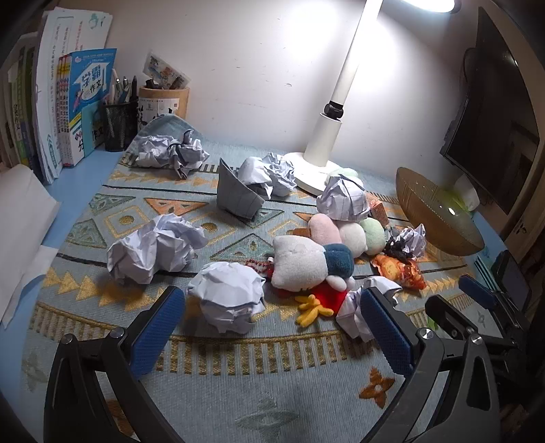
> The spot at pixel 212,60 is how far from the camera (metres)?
0.301 m.
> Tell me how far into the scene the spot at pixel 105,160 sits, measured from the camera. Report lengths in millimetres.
274 mm.
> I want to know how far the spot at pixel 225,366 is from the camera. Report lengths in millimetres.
123 mm.
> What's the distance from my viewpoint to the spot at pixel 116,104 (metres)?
0.251 m.
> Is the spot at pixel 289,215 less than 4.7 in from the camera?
No.
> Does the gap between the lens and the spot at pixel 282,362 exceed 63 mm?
Yes.
